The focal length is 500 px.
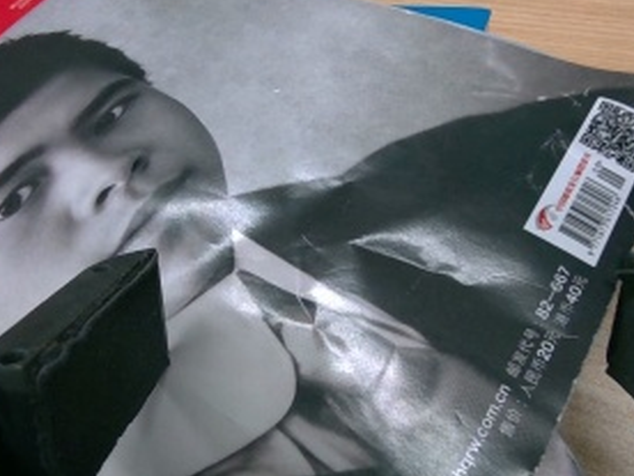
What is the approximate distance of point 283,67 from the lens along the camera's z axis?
0.449 ft

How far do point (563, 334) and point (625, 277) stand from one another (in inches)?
0.55

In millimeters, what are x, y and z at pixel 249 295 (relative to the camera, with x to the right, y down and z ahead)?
(-12, 11, 93)

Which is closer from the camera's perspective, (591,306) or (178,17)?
(591,306)

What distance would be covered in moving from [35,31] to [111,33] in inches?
1.29

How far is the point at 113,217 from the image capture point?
11.4 cm

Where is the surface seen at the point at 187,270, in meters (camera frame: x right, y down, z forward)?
(-0.025, 0.006, 0.100)

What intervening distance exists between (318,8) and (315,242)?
0.077 m

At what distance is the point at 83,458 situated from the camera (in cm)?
6.5

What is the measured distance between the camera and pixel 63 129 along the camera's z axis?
0.470ft

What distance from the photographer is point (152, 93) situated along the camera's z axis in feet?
0.476

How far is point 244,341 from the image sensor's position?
3.53 inches

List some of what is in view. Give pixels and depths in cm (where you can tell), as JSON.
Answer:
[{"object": "blue magazine", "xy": [446, 14]}, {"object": "portrait cover", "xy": [315, 265], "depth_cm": 10.3}]

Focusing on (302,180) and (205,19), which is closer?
(302,180)

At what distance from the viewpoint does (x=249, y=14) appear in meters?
0.152

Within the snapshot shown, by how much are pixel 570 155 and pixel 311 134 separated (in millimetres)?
59

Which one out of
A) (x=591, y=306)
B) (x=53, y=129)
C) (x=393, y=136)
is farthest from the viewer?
(x=53, y=129)

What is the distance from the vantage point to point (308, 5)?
0.146 meters
